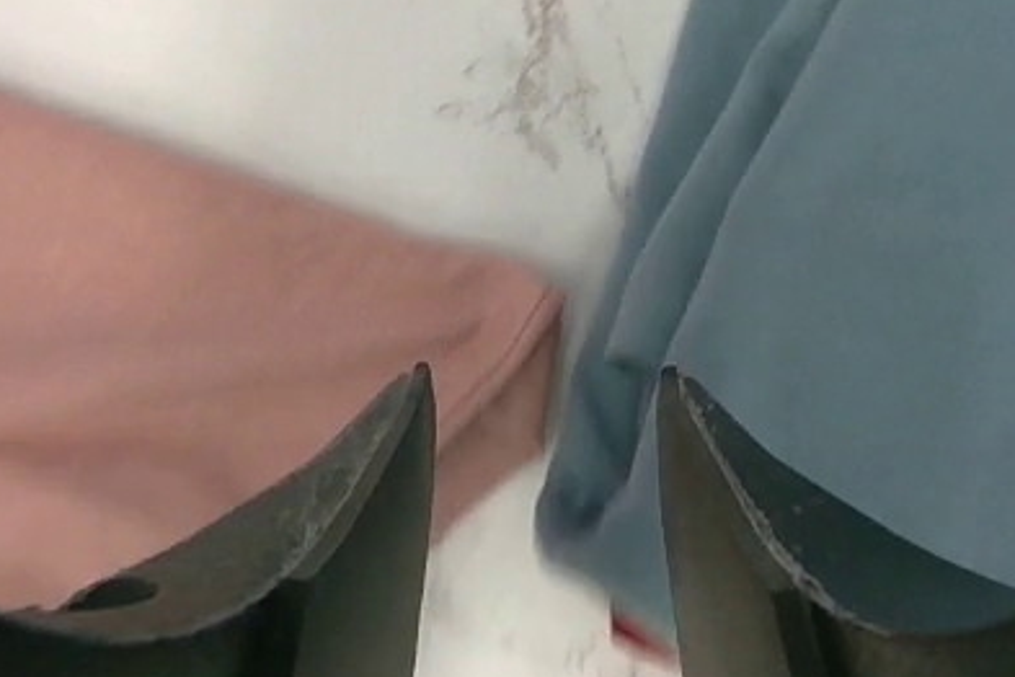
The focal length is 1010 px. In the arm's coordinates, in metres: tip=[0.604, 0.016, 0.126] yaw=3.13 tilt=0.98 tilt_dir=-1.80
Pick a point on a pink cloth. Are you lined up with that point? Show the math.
Pink cloth: pixel (37, 337)
Going straight down, the gripper lands at: (419, 381)
Error right in the picture: about -0.084 m
Error up in the picture: about 0.011 m
Picture right, in the arm's axes = (cos(yaw), sin(yaw)) = (cos(3.13), sin(3.13)) = (-1.000, 0.012)
Picture up, in the arm's axes = (-sin(yaw), cos(yaw)) = (-0.012, -1.000)
Move = error right * picture right + error up * picture up = -0.084 * (-1.000, 0.012) + 0.011 * (-0.012, -1.000) = (0.084, -0.012) m
Goal = tip + move = (0.604, 0.016) + (0.084, -0.012) = (0.688, 0.004) m
Length of the move = sqrt(0.084^2 + (-0.012)^2) = 0.085 m
Lined up (within 0.02 m)? 0.085 >= 0.02, so no
